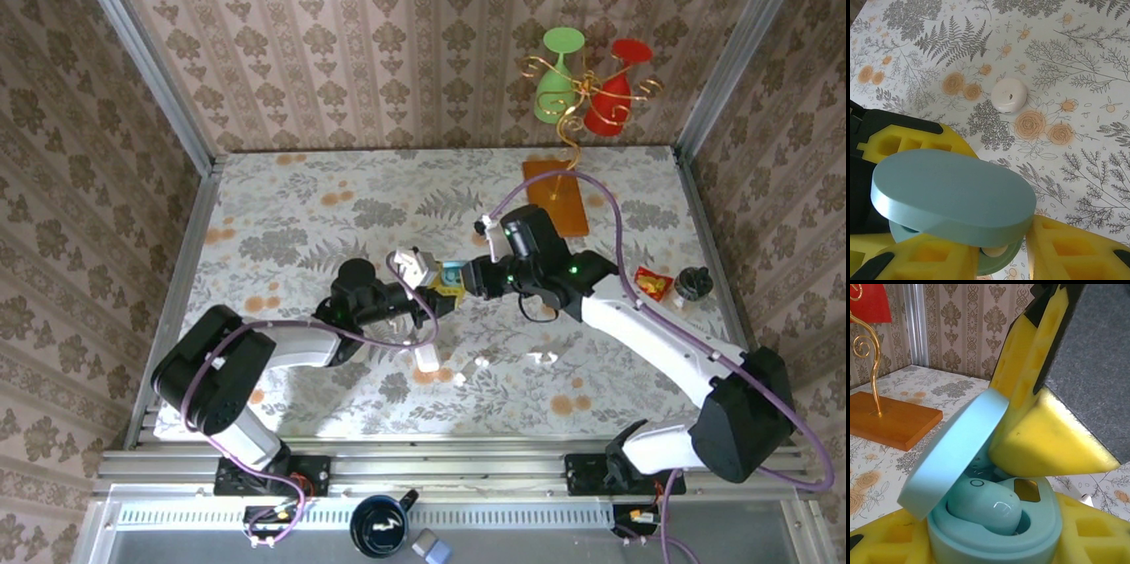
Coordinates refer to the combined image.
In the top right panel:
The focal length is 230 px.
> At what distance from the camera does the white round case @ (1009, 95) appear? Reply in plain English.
I'd estimate 29.5 cm.
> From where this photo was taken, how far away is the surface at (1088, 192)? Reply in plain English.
Maybe 24.7 cm.
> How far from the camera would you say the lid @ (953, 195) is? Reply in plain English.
It's roughly 7.3 cm from the lens.
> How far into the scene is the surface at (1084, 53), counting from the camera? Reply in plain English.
About 29.3 cm from the camera.
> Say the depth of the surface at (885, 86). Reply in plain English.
42.7 cm or so.
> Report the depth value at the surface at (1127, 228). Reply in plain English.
It's about 22.4 cm away.
